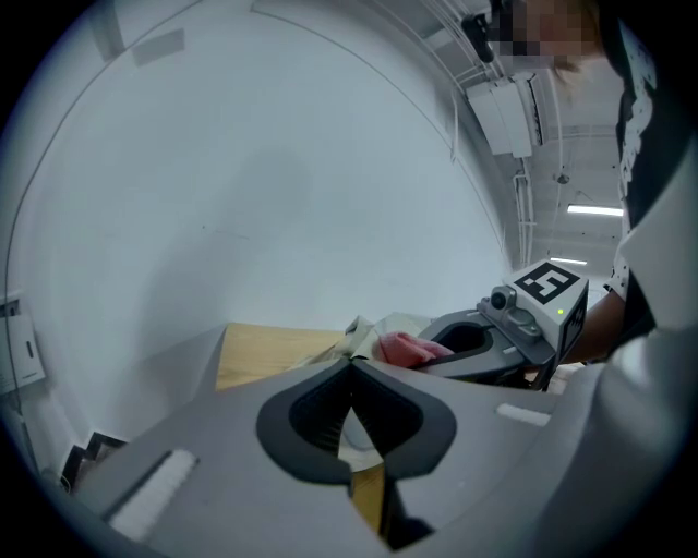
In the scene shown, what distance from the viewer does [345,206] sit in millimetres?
577

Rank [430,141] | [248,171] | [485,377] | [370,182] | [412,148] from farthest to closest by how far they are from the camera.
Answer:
[430,141], [412,148], [370,182], [248,171], [485,377]

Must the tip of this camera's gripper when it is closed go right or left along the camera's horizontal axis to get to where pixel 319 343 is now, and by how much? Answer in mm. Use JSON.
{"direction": "left", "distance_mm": 102}

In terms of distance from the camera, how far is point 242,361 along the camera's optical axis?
26.7cm

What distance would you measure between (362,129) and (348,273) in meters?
0.64

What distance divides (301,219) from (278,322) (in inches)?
13.39

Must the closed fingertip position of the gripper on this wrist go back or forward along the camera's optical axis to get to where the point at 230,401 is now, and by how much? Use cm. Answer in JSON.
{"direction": "back", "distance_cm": 6.2}

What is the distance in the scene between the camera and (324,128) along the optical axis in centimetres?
48.3

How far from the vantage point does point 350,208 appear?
59.0 centimetres

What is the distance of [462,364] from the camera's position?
11.4cm

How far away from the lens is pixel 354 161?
57.5 centimetres

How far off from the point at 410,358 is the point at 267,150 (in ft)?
2.03

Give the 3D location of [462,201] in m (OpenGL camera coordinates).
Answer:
(0.959, 0.653, -1.165)

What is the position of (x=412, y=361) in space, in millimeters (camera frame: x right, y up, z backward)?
(51, -69, -121)

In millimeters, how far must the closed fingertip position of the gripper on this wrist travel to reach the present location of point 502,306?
152

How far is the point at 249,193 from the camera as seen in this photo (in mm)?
399

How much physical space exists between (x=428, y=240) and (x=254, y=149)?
0.92m

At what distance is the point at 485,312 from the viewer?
14.9 cm

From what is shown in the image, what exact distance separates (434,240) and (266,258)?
0.93 metres

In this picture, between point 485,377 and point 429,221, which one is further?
point 429,221

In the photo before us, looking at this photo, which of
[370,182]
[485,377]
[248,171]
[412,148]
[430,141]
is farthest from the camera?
[430,141]

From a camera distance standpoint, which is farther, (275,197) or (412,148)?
(412,148)

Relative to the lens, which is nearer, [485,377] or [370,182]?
[485,377]

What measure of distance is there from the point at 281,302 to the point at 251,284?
10.9 cm

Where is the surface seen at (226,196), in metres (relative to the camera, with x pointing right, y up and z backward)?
(-0.346, 0.225, -0.365)

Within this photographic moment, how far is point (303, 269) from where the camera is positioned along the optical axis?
0.52 m

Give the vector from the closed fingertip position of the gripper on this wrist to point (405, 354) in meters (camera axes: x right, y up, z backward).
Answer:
(0.035, -0.008, -0.009)
